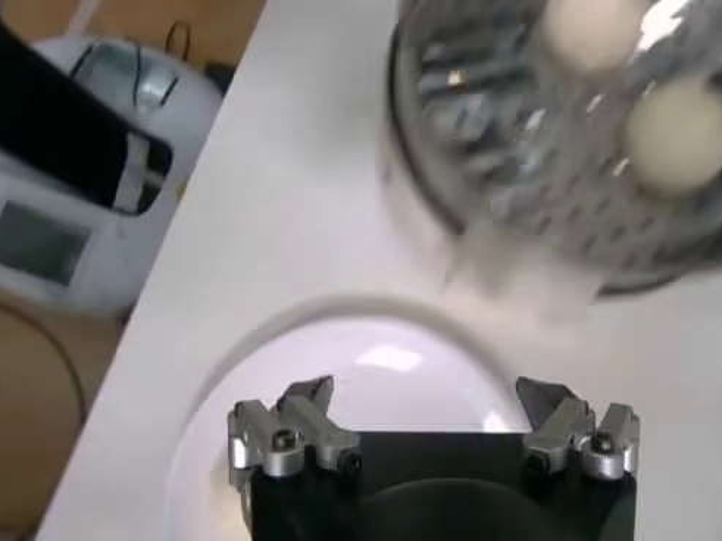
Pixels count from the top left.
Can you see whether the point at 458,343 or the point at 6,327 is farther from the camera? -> The point at 6,327
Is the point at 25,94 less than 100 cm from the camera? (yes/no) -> Yes
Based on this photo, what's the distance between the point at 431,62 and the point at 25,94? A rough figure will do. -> 71 cm
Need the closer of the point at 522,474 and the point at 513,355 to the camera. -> The point at 522,474
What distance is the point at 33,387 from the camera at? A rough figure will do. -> 113 cm
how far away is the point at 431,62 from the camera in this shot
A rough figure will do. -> 35 cm
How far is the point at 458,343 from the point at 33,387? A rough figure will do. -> 108 cm
